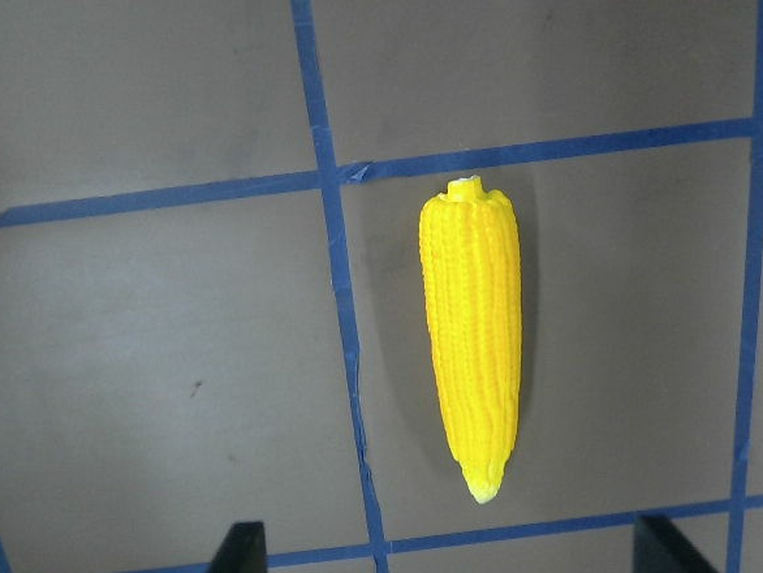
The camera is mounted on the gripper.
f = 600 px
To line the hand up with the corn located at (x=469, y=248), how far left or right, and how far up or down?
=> Right by 0.8 inches, then up by 3.0 inches
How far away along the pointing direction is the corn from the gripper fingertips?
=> 5.6 inches
